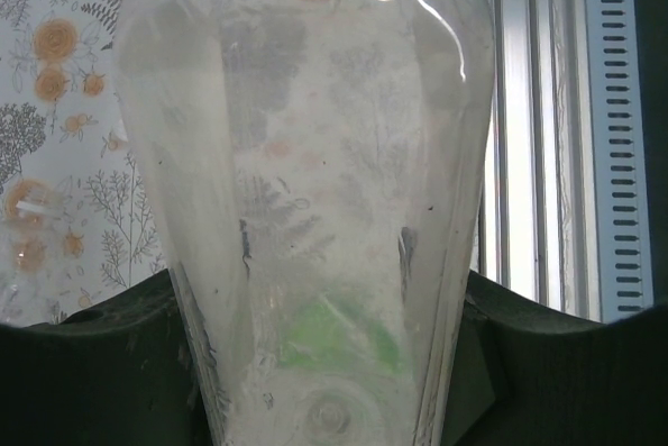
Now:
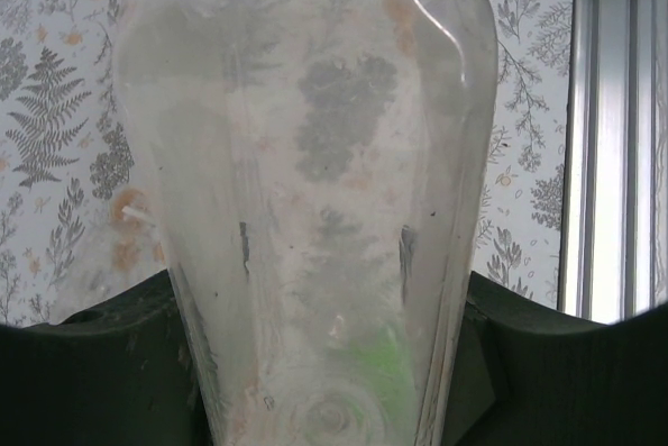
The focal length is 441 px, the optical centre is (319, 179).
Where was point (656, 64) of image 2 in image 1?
[553, 7]
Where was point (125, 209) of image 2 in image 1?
[19, 204]
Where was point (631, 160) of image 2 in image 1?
[536, 102]
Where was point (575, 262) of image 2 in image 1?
[492, 206]
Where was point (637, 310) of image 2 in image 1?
[548, 244]
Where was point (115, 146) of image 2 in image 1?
out of view
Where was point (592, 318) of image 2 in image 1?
[510, 257]
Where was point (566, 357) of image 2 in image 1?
on the gripper
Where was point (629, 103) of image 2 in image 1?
[531, 47]
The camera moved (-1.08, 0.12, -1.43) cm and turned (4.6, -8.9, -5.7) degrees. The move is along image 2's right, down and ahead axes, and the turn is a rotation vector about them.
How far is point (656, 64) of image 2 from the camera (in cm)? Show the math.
Match in image 1: (553, 7)
Lens distortion: small
With the camera's turn undone = (553, 7) rotated by (-4.6, 8.9, 5.7) degrees = (657, 60)
Disparity in y = 60 - 64 = -4 px, too small to triangulate
Depth ≈ 36.0 cm
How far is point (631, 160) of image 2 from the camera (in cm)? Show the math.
Match in image 1: (536, 102)
Lens distortion: small
With the camera's turn undone = (536, 102) rotated by (-4.6, 8.9, 5.7) degrees = (632, 160)
Disparity in x = 632 - 631 = 1 px, too small to triangulate
Depth ≈ 34.7 cm
